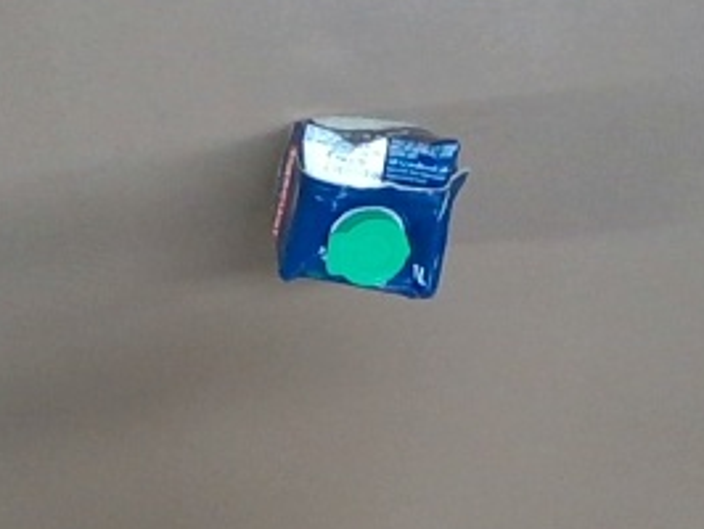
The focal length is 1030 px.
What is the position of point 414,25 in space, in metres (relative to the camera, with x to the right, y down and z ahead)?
(0.036, -0.141, 0.599)

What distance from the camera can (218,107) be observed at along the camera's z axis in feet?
1.992

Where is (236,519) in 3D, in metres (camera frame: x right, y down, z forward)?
(-0.075, 0.165, 0.667)

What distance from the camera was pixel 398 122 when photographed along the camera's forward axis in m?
0.612

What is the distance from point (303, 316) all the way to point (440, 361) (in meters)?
0.091

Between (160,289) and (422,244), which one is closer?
(422,244)

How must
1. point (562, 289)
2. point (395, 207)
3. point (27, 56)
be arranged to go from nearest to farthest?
point (395, 207) < point (27, 56) < point (562, 289)

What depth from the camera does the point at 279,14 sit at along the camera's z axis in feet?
1.954

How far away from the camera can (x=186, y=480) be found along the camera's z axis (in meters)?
0.660

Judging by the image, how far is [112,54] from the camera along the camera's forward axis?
0.598 metres

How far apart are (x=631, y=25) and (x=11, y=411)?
0.449 meters

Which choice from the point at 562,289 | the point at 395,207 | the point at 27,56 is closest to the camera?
the point at 395,207

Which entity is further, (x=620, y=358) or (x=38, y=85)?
(x=620, y=358)

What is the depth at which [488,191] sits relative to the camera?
0.623 meters

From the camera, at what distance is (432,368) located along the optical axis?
647 mm

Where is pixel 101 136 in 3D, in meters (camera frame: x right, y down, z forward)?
(-0.151, -0.077, 0.609)

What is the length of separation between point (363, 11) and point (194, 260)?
181 mm

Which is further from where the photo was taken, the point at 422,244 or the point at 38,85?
the point at 38,85

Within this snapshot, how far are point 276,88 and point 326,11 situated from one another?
54 mm

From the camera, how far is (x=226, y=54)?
23.62 inches

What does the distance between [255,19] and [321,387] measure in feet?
0.755

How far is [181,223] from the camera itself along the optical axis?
62.2 cm

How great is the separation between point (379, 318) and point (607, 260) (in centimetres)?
14.4
